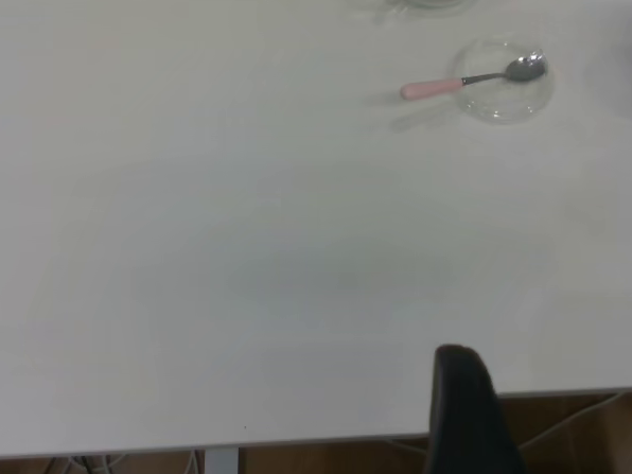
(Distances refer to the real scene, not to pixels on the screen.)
Euclidean the spot at pixel (322, 90)–the spot at pixel (573, 246): 247mm
the spot at pixel (513, 304) z-depth: 482mm
farther one between the spot at pixel (322, 90) and the spot at pixel (414, 268): The spot at pixel (322, 90)
the spot at pixel (163, 221) distance to camera: 526mm
